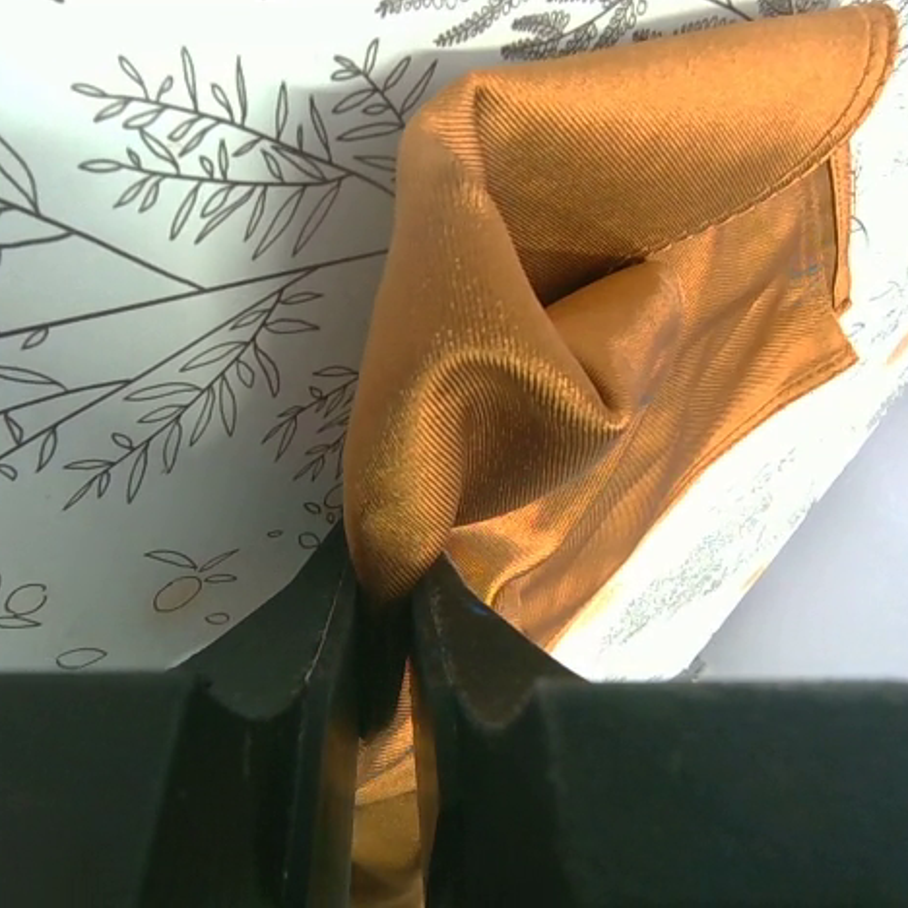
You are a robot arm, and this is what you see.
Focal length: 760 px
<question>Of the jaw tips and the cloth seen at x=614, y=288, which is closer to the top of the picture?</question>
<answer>The cloth seen at x=614, y=288</answer>
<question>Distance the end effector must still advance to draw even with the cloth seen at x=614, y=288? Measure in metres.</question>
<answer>0.035 meters</answer>
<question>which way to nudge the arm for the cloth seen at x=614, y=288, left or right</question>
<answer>Right</answer>
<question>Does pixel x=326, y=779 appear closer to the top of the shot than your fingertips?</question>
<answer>No</answer>
